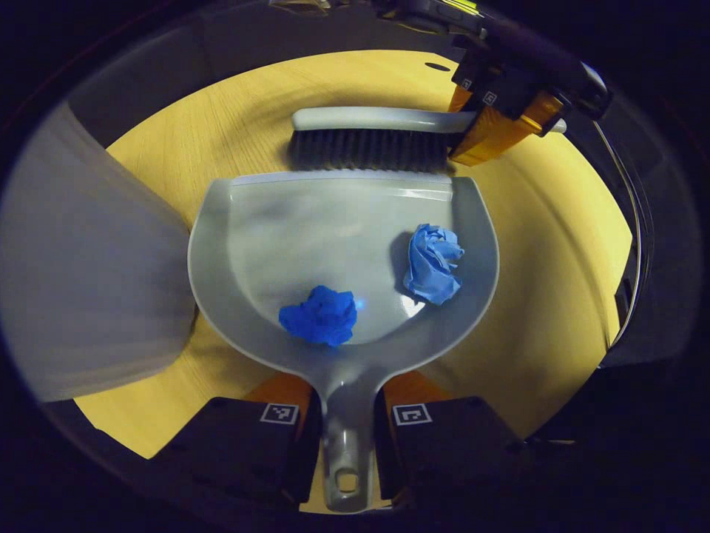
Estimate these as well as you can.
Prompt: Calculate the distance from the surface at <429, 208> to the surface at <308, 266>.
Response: 9.7 centimeters

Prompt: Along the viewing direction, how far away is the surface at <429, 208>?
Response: 16.1 centimeters

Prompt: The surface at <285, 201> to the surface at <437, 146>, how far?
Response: 11.9 centimeters

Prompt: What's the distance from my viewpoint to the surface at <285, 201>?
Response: 15.6 centimeters

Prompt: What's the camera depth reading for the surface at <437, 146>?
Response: 14.4 centimeters

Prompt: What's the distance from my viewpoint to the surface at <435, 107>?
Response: 20.3 centimeters

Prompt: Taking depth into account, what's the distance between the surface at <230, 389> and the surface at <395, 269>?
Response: 16.2 centimeters

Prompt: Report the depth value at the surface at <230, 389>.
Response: 14.1 centimeters

